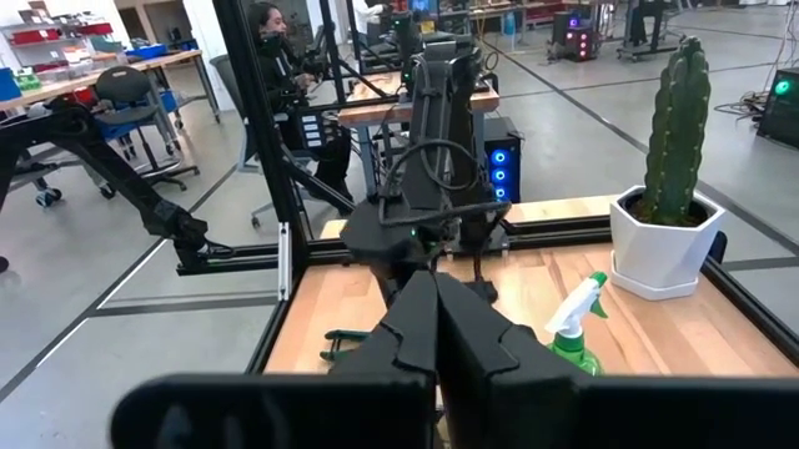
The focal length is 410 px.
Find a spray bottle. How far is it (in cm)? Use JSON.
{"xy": [581, 303], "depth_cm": 43.0}
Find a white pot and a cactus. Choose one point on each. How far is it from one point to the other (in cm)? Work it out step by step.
White pot: pixel (658, 255), depth ~ 58.5 cm
Cactus: pixel (683, 94), depth ~ 50.8 cm
Difference across the image ~ 21.1 cm
Depth difference = 58.5 - 50.8 = 7.7 cm
Distance = sqrt(difference across the image**2 + depth difference**2) = sqrt(21.1**2 + 7.7**2) = 22.5 cm
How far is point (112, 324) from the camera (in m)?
2.110
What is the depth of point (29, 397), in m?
1.755
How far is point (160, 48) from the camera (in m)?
4.806
